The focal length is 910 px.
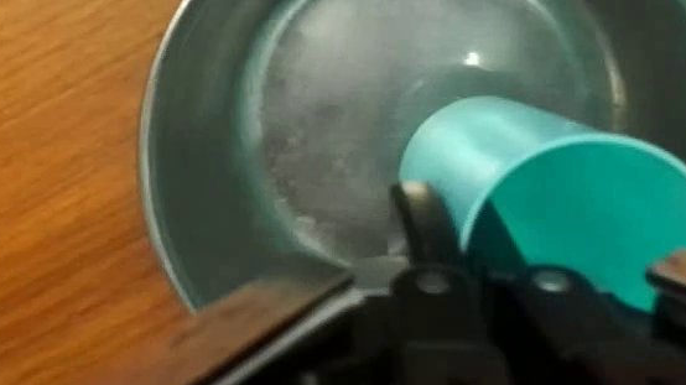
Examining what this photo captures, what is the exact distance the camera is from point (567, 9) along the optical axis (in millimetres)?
216

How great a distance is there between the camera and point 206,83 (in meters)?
0.207

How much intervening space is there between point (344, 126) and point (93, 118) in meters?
0.069

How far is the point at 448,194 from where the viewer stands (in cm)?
17.8

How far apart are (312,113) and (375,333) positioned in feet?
0.370

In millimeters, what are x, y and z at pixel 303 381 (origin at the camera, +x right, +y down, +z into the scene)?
(-5, 23, 113)

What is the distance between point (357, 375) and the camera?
0.399 ft

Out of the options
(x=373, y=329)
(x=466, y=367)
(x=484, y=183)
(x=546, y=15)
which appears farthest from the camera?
(x=546, y=15)

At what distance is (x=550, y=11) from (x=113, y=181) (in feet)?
0.406

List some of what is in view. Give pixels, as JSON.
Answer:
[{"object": "cup", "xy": [598, 212]}]

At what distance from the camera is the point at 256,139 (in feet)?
0.751

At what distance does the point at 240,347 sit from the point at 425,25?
0.434ft

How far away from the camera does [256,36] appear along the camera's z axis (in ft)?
0.719

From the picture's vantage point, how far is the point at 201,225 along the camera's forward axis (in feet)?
0.660

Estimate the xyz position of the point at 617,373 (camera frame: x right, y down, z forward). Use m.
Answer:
(0.030, 0.020, 0.103)

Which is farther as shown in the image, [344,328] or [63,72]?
[63,72]

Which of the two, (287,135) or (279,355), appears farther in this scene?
(287,135)

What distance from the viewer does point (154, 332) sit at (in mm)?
264
